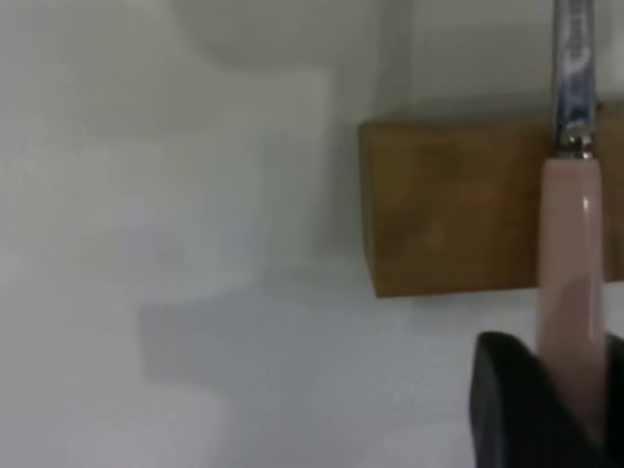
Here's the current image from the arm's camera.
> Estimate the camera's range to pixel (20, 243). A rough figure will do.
13cm.
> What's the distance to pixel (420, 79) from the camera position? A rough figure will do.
13cm.
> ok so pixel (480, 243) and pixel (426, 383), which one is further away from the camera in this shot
Pixel (426, 383).
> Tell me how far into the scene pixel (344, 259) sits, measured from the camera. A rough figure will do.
14cm.
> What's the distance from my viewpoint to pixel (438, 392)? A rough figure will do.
15cm.
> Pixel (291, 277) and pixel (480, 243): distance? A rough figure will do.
5cm.
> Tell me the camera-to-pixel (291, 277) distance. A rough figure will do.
14cm.
